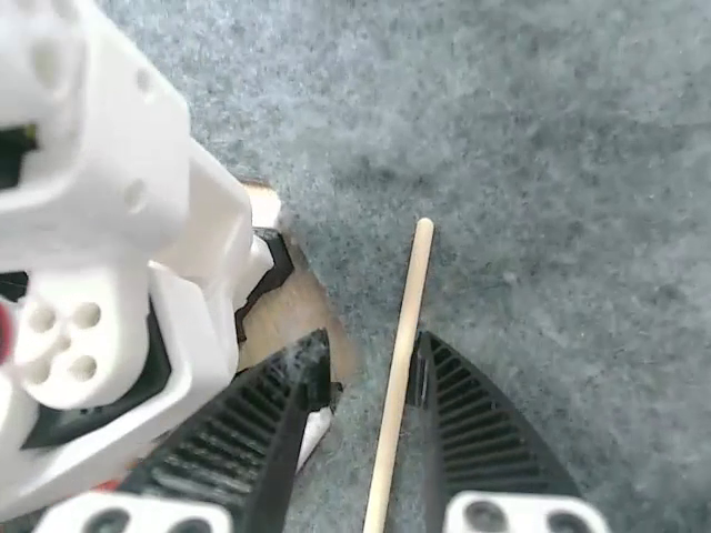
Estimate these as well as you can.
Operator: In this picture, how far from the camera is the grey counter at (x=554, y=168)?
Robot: 16.3 cm
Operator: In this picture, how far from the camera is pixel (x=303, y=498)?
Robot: 15.5 cm
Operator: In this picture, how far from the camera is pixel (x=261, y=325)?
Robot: 16.9 cm
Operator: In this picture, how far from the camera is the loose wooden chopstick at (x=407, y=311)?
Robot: 15.9 cm
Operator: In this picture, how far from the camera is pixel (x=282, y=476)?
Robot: 9.7 cm
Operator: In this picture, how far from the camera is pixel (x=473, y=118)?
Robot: 17.1 cm
